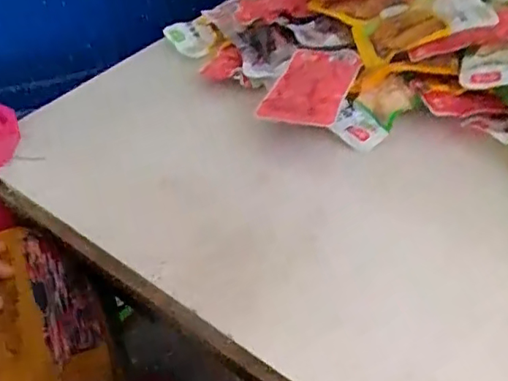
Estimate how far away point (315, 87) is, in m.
0.562
